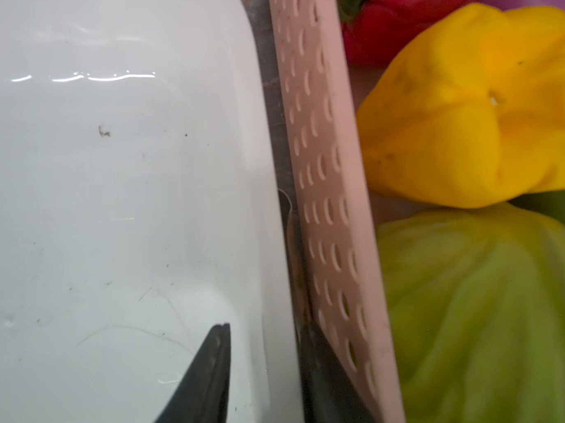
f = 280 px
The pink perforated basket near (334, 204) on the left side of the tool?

no

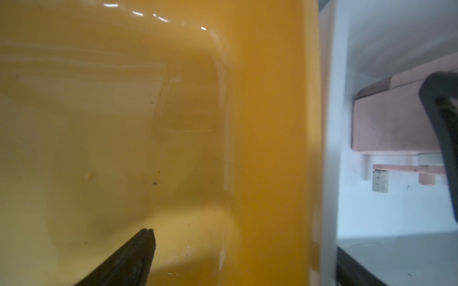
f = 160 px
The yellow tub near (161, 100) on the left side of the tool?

yes

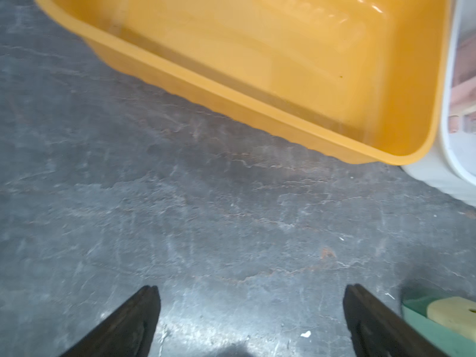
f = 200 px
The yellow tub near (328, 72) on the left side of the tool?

no

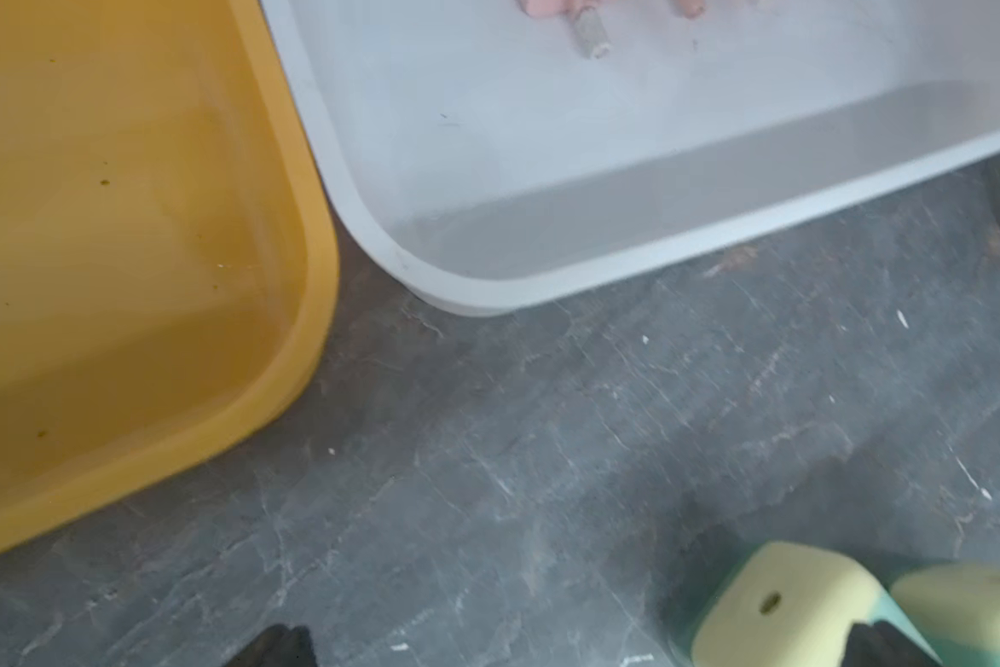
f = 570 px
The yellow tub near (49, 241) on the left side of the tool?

yes

